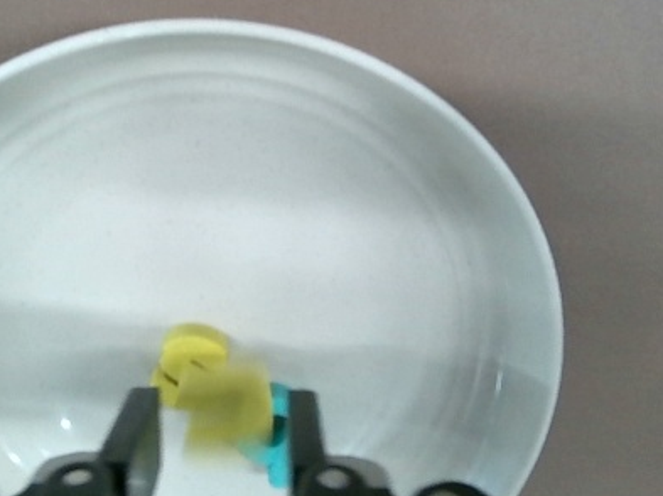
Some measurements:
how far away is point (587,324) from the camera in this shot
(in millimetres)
223
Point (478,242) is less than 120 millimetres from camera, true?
No.
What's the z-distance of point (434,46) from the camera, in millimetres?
180
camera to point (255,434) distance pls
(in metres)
0.190
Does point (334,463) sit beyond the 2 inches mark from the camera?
Yes.
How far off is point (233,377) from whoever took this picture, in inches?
7.5
